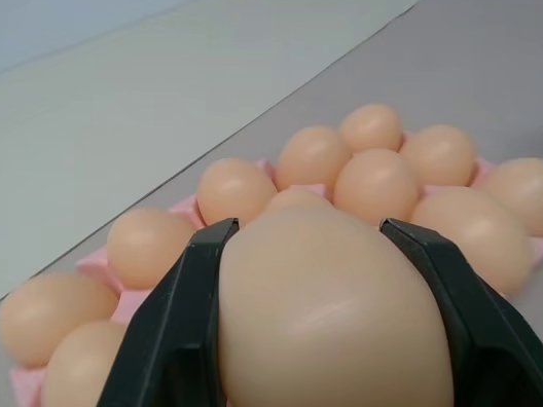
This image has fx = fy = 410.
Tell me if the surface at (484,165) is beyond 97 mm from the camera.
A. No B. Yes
B
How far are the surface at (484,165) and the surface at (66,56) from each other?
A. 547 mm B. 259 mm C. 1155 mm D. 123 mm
A
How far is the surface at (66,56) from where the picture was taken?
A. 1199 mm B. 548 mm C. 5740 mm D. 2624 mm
B
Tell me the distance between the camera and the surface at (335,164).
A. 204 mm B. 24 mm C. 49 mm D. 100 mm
A
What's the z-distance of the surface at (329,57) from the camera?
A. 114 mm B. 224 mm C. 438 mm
C
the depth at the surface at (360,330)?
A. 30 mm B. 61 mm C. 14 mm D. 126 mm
B
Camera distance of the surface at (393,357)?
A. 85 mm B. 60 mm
B
